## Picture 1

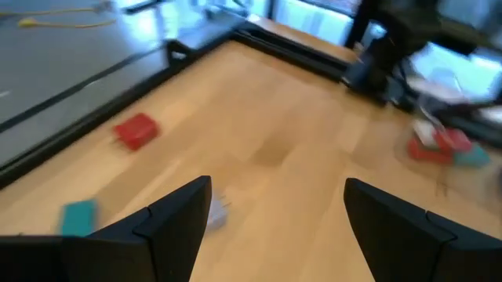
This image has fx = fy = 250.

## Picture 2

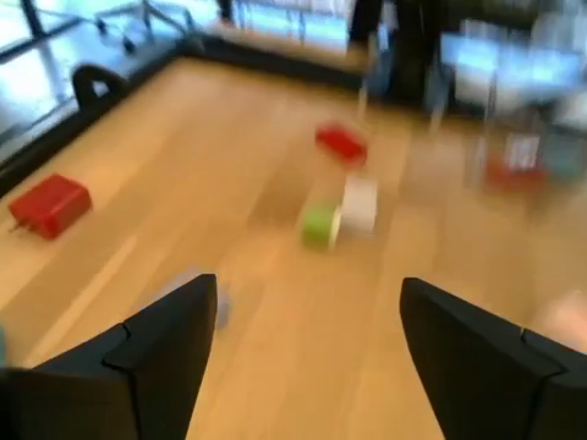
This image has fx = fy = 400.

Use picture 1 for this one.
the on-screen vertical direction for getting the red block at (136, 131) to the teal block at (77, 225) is down
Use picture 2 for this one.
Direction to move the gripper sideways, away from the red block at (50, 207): right.
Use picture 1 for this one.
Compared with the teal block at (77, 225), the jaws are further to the right in the image.
